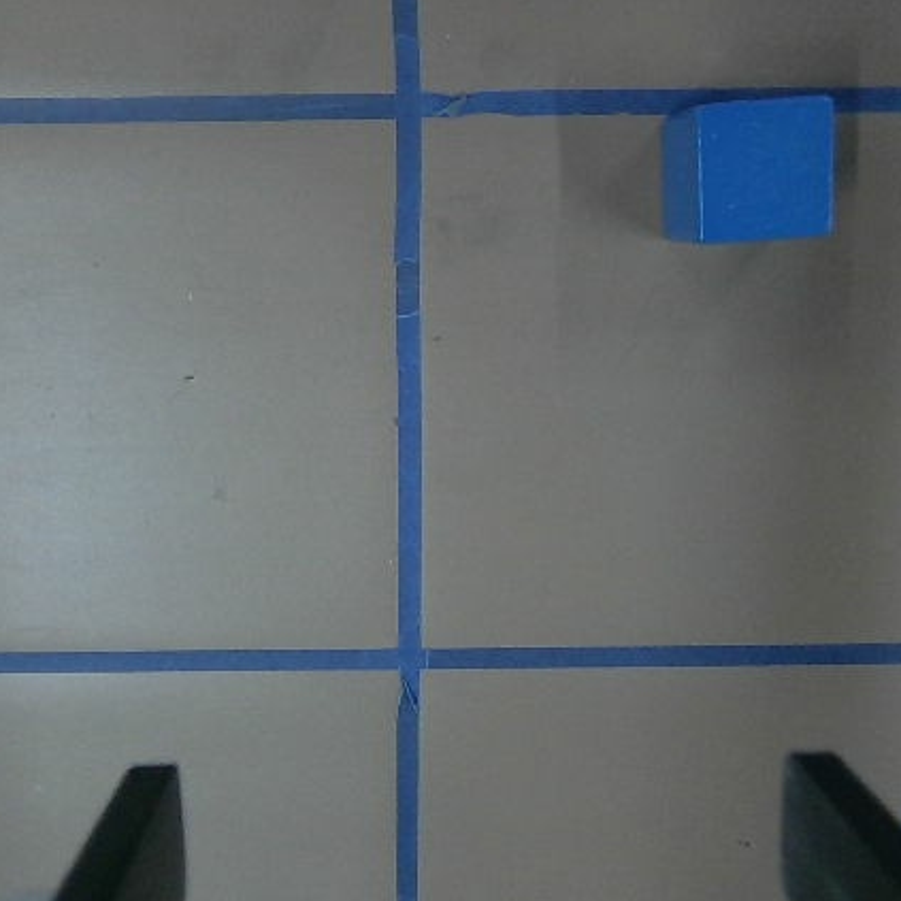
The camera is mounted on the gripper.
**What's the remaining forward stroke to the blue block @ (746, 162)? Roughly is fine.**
approximately 21 cm

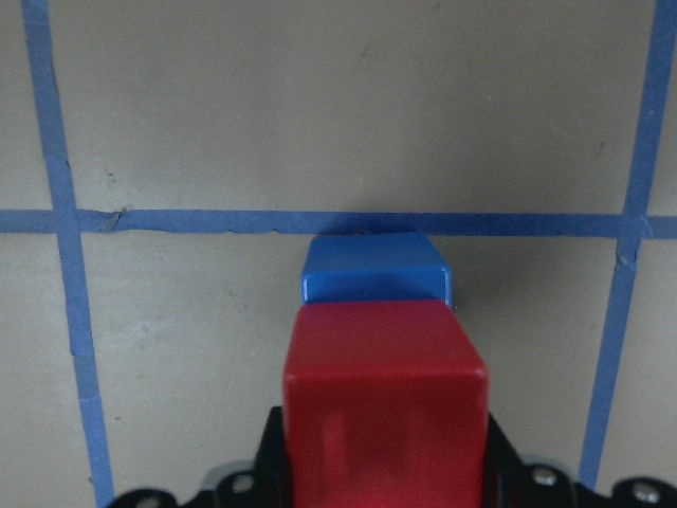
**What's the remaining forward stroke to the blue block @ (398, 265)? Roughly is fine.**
approximately 1 cm

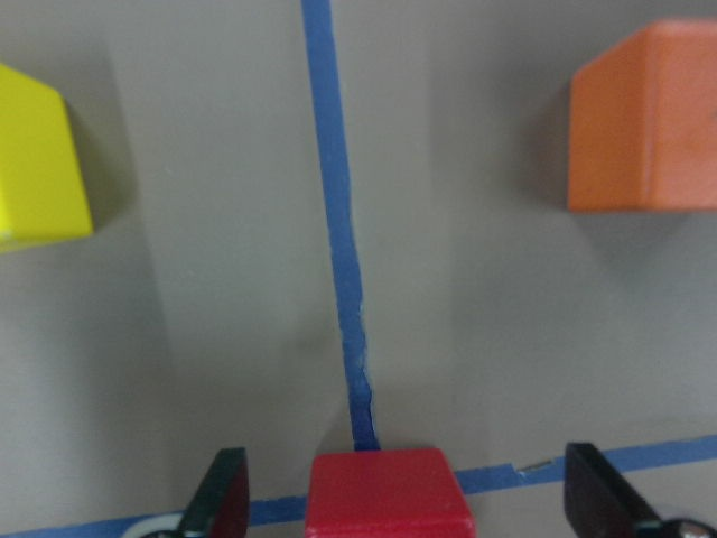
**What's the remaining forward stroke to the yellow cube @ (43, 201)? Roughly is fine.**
approximately 1 cm

